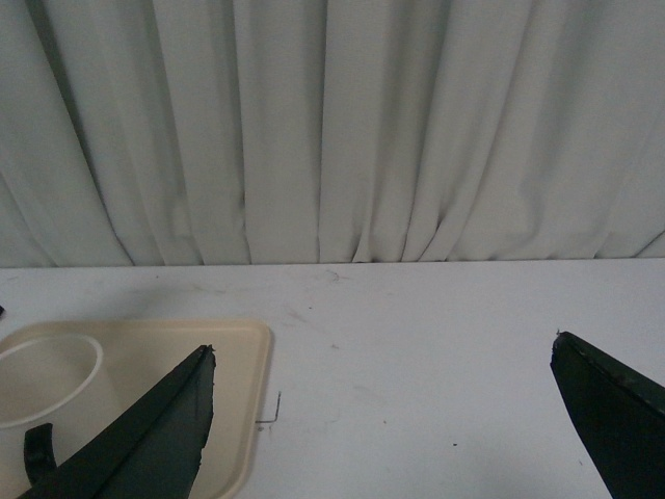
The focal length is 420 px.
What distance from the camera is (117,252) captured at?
60.5cm

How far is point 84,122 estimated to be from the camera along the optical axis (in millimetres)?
480

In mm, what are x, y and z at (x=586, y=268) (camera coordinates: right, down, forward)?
(368, 21, 595)

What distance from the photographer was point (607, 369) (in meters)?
0.082

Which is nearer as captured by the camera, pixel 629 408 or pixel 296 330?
pixel 629 408

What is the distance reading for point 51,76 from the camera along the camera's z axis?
449 mm

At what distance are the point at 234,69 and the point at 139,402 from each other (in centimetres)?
44.2

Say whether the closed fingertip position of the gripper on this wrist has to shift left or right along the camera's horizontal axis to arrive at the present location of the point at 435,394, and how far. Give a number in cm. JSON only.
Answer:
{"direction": "right", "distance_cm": 9.4}

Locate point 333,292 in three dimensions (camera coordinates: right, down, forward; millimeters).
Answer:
(0, 52, 558)

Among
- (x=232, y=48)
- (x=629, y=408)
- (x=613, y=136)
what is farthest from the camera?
(x=613, y=136)

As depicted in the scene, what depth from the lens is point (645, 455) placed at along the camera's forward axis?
7.3 centimetres

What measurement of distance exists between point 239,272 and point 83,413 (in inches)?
12.35

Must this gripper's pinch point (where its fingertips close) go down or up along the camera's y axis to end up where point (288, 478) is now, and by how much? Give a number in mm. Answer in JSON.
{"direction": "down", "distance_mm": 160}

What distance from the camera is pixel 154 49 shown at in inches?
17.32

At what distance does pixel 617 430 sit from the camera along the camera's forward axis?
0.079 metres

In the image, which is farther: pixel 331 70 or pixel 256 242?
pixel 256 242

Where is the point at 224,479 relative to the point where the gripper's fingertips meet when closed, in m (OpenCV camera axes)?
(-0.095, 0.160, 0.231)

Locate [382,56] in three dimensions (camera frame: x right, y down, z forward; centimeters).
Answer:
(5.2, -20.7, 43.1)

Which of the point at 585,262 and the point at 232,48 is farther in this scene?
the point at 585,262

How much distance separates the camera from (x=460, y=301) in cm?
53.7

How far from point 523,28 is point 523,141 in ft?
0.422

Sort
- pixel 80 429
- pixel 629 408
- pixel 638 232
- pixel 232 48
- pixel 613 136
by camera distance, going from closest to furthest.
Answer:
pixel 629 408 < pixel 80 429 < pixel 232 48 < pixel 613 136 < pixel 638 232

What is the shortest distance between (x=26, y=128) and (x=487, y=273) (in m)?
0.611

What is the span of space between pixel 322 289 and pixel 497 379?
0.801 ft

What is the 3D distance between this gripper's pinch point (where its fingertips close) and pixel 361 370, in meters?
0.351

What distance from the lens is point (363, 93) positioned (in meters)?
0.452

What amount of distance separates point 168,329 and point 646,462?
0.494 meters
